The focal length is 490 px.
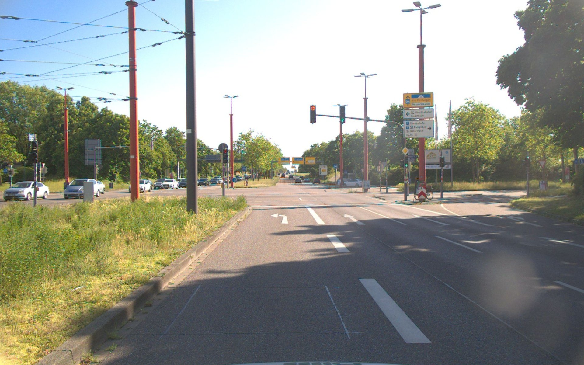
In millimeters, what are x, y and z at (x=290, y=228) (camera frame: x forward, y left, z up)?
(15095, 199, -1438)

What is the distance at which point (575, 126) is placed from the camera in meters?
25.3

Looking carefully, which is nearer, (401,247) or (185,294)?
(185,294)

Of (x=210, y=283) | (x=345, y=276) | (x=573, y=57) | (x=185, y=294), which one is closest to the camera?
(x=185, y=294)

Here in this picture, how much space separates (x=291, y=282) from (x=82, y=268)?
2.97 m

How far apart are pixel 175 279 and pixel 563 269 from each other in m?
6.58

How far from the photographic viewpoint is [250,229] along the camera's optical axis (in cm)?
1462

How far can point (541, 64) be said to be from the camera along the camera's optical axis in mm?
21668

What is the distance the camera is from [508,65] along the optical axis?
23.9m

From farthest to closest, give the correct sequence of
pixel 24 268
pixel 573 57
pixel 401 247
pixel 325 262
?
1. pixel 573 57
2. pixel 401 247
3. pixel 325 262
4. pixel 24 268

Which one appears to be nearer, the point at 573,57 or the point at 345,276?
the point at 345,276

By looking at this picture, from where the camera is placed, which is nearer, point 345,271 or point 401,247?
point 345,271

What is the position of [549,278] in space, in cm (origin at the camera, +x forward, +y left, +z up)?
(781, -402, -150)

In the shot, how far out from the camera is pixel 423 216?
2026 cm

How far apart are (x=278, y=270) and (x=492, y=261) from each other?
161 inches

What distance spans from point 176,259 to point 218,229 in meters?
4.59

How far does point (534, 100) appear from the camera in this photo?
24.0 meters

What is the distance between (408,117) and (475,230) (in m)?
19.2

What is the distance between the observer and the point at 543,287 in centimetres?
718

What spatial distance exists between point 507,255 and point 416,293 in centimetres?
425

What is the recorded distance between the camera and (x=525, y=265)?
889 cm

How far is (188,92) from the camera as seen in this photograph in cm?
1458

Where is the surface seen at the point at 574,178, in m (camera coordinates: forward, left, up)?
(27.00, -15.25, 0.04)
